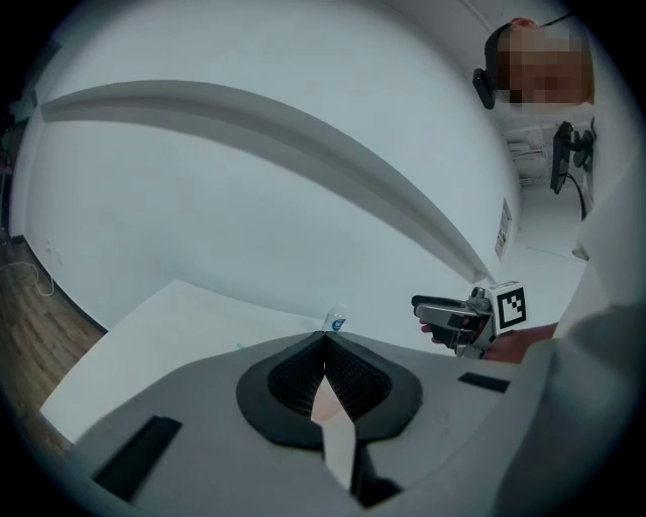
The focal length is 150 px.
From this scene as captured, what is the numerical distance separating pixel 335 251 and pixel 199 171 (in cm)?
66.3

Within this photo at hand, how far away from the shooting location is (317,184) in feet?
1.936

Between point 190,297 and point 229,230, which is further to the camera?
point 229,230

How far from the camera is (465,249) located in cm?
87.9

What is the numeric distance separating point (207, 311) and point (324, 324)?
1.317ft

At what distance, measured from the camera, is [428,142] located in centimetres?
52.5

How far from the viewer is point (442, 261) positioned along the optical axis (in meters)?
0.921

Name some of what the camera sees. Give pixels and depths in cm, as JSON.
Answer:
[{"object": "bottle", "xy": [334, 321], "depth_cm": 49.1}]

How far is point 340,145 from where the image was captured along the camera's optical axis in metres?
0.504

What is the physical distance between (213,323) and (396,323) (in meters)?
0.988

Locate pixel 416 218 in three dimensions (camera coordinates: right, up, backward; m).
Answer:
(0.511, 0.231, -0.772)

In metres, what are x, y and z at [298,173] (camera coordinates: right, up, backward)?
(-0.110, 0.347, -0.559)

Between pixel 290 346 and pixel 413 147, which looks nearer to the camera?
pixel 290 346

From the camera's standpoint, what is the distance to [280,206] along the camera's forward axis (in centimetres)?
56.9

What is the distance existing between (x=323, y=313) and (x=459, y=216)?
3.004 ft

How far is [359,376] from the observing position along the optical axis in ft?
0.233

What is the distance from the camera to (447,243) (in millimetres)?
903

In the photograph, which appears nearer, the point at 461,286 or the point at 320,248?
the point at 320,248
